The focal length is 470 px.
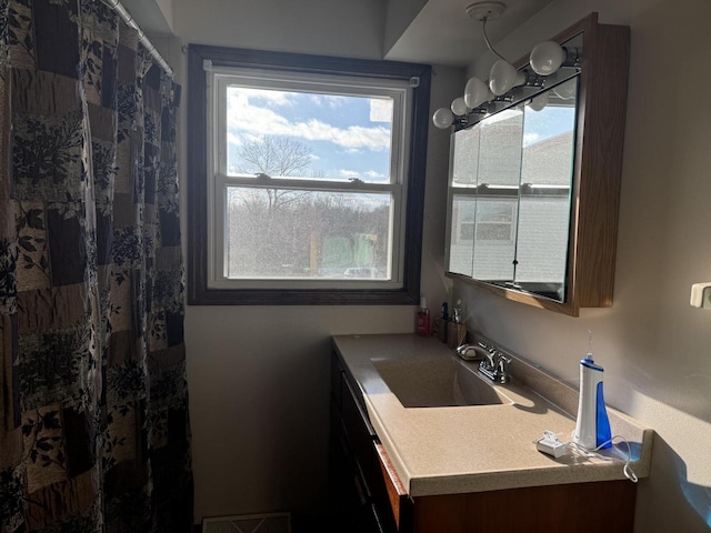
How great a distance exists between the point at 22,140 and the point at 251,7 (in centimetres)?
139

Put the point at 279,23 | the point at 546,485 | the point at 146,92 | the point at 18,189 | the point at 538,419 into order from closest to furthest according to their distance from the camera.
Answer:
1. the point at 18,189
2. the point at 546,485
3. the point at 538,419
4. the point at 146,92
5. the point at 279,23

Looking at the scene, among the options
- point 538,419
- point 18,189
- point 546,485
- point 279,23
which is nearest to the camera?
point 18,189

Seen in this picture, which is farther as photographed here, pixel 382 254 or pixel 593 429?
pixel 382 254

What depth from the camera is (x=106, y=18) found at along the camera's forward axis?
3.84ft

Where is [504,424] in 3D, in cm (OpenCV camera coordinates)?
(40, 43, 126)

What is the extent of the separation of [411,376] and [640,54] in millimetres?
1272

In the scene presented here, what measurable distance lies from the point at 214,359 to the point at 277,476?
0.65 meters

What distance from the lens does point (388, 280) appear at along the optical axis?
224 centimetres

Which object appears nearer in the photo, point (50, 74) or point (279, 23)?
point (50, 74)

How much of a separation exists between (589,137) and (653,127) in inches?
5.5

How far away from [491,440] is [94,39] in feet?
4.56

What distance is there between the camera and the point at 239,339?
212cm

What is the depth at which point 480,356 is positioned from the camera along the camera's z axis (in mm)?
1825

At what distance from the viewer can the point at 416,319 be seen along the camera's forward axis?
2.24 metres

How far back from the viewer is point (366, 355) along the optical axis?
187cm

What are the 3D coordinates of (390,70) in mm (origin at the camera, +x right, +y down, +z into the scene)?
(157, -878, 2086)

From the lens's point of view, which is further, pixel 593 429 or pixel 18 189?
pixel 593 429

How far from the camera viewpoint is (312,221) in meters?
2.15

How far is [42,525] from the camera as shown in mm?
926

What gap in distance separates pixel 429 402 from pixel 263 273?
0.92 meters

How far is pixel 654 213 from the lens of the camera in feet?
3.62

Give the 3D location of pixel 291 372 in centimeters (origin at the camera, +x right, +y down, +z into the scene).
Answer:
(-30, 49, 217)
